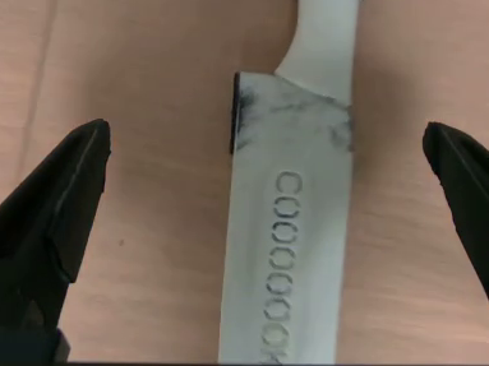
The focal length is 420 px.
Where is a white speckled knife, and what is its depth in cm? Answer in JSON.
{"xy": [290, 107], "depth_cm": 15.2}
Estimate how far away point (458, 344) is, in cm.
15.8
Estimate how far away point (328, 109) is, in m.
0.152
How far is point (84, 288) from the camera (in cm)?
15.3
